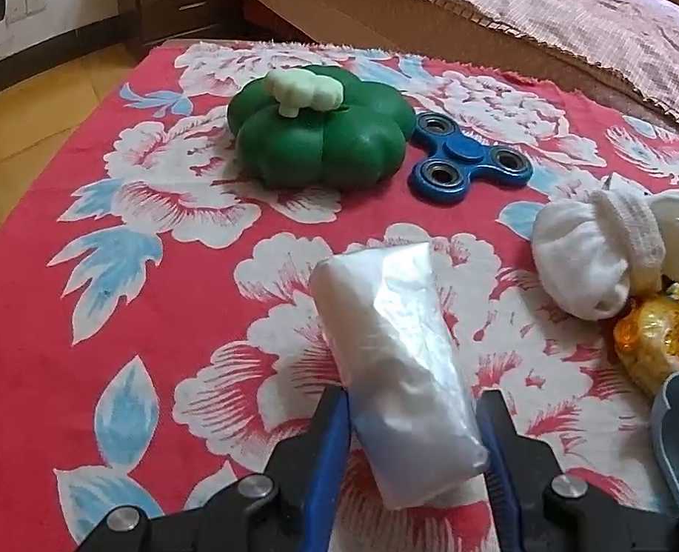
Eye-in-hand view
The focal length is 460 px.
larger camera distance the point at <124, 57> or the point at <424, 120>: the point at <124, 57>
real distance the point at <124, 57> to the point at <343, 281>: 69 inches
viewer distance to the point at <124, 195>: 8 inches
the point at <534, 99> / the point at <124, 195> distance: 11 inches
